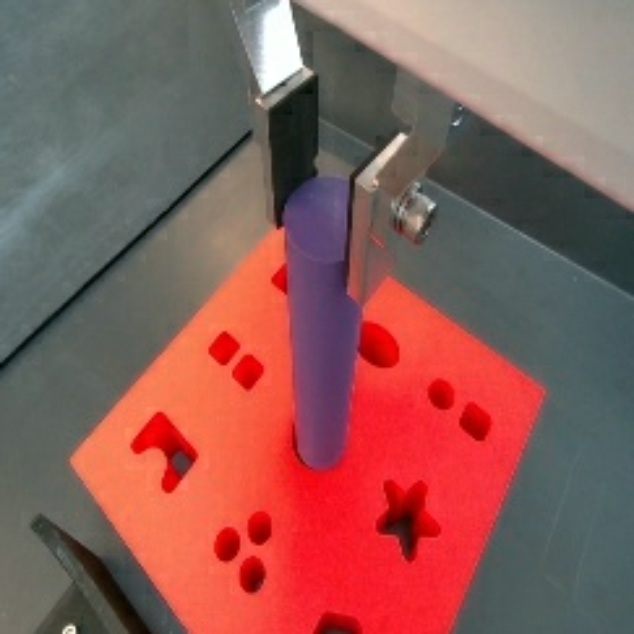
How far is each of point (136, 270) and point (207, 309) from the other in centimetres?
12.8

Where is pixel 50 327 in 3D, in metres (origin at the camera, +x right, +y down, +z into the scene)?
(-0.245, 0.007, 0.365)

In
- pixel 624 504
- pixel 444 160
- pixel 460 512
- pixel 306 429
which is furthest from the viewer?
pixel 444 160

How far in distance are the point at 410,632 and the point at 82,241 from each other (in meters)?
0.370

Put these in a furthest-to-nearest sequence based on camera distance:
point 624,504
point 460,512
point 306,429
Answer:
point 624,504 > point 460,512 > point 306,429

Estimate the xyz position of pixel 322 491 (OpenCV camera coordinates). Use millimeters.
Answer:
(3, 80, 249)

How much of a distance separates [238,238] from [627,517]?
0.364 meters

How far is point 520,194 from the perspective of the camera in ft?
1.317

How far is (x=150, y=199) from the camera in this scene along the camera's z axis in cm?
42.2

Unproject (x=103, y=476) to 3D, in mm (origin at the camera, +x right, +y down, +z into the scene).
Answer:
(-136, 76, 253)

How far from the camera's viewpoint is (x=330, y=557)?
232 millimetres

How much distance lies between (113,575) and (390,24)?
30.2 cm

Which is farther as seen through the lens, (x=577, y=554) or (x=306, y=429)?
(x=577, y=554)

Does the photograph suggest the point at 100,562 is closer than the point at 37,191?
Yes

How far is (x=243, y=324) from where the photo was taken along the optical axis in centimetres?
30.7

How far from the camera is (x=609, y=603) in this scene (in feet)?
0.869

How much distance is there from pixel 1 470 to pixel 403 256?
36.8 centimetres

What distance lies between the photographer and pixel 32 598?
0.264m

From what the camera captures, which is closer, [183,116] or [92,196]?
[92,196]

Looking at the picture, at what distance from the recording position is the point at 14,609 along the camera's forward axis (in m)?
0.262

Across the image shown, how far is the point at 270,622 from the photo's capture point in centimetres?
21.6

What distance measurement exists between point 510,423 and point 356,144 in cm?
31.4

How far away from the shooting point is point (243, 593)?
0.222 metres
